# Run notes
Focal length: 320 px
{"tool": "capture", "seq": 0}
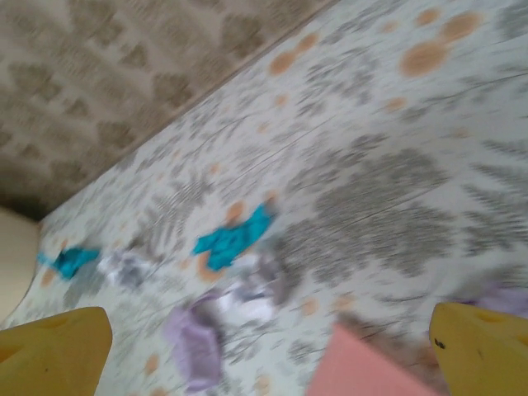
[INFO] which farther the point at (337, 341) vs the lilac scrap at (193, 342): The lilac scrap at (193, 342).
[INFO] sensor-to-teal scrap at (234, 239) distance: 30.2cm.
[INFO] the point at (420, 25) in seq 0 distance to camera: 31.8cm.
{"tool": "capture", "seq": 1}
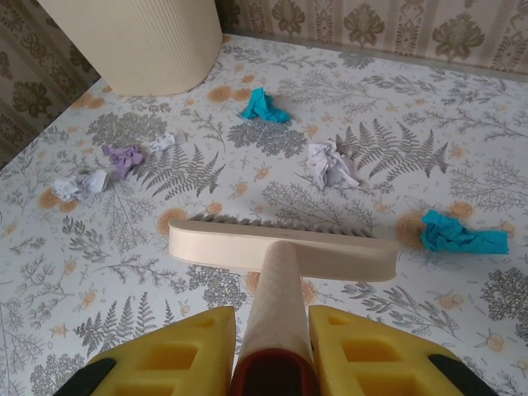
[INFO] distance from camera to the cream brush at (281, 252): 17.7cm.
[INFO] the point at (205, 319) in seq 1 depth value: 8.1cm.
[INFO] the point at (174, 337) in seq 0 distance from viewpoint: 29.5cm.
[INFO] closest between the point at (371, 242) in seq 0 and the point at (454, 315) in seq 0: The point at (454, 315) in seq 0.
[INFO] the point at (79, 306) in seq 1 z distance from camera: 37.6cm.
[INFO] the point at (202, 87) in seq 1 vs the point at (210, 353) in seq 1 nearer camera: The point at (210, 353) in seq 1.
